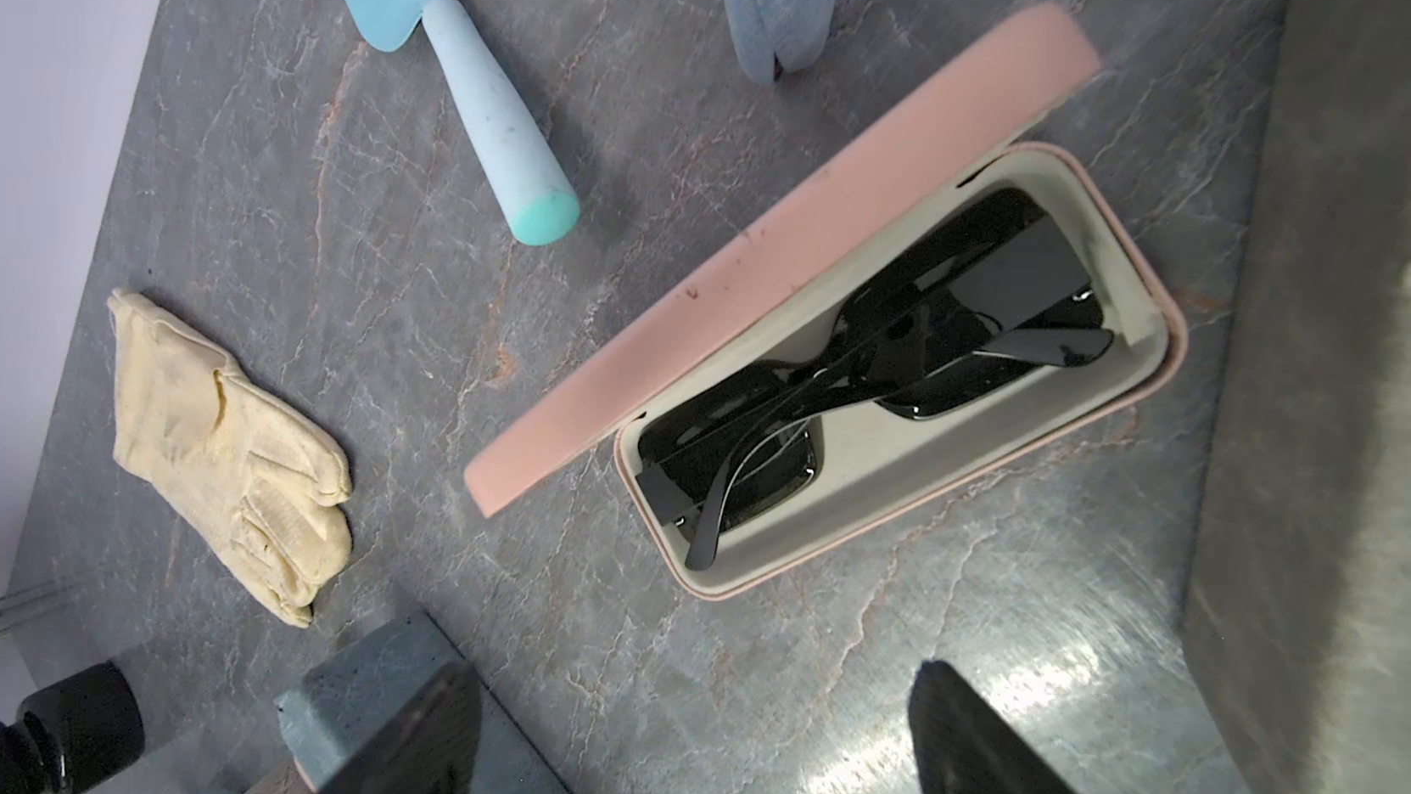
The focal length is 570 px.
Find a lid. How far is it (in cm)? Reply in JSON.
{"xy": [993, 92], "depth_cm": 8.9}
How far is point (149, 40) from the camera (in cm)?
33.6
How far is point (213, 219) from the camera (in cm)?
33.4
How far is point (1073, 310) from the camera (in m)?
0.148
